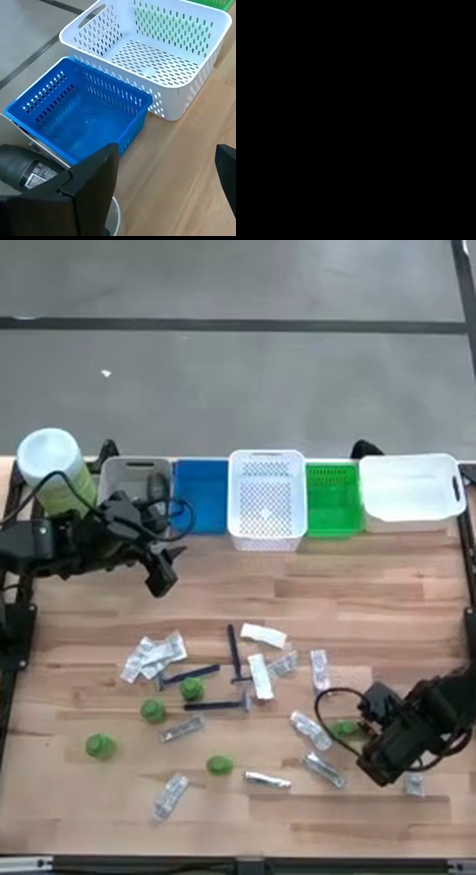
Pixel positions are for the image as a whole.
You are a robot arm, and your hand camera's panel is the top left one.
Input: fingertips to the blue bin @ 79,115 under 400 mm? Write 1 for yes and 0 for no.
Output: 1
